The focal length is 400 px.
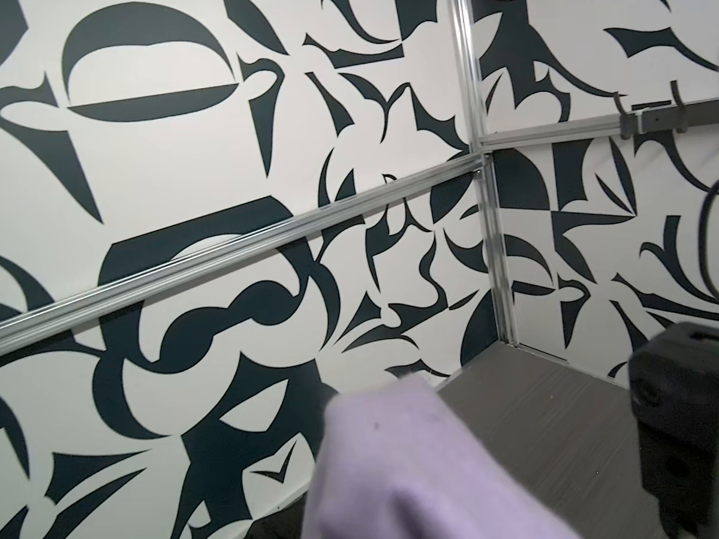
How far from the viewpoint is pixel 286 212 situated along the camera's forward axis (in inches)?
26.74

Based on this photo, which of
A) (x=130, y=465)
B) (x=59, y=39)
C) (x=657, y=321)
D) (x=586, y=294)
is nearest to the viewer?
(x=59, y=39)

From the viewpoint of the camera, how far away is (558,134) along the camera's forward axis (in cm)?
71.6

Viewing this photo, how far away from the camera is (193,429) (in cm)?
66.5

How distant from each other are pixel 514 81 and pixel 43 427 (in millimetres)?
931

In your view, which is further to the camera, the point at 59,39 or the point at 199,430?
the point at 199,430

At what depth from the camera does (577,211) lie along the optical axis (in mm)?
761

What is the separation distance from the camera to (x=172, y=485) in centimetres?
66.0

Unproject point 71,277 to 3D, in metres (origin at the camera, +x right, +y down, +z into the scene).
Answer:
(-0.376, 0.007, 0.545)

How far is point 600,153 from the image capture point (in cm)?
68.4

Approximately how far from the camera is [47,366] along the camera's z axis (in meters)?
0.553

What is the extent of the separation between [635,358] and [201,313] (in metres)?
0.621

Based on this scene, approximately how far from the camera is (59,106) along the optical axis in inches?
19.77

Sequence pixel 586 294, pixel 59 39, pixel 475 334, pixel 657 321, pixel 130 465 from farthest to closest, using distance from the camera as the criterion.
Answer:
pixel 475 334, pixel 586 294, pixel 657 321, pixel 130 465, pixel 59 39

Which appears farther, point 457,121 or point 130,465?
point 457,121

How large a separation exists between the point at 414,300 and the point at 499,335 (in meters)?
0.294

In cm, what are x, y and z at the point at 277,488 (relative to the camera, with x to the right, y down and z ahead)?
(-14.3, 35.9, 75.3)

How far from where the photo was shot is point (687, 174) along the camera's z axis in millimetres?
589

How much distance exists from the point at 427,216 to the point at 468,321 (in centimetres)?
27.6

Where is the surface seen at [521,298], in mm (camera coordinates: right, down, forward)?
(390, 60, 953)

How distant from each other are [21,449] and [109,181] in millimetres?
339

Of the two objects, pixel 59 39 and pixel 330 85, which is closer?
pixel 59 39

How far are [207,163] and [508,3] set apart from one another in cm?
62.0
